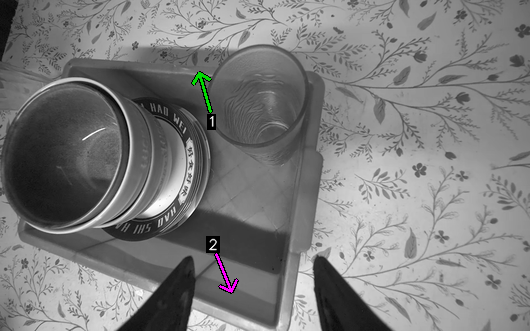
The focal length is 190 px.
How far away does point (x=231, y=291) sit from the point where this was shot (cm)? Point (x=231, y=291) appears at a camera distance of 20.6 cm.
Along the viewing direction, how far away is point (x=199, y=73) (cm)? In this image, the depth of point (x=199, y=73) is roughly 21.9 cm.
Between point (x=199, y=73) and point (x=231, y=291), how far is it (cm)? A straight line from point (x=231, y=291) to point (x=199, y=73) would be 23.5 cm long.
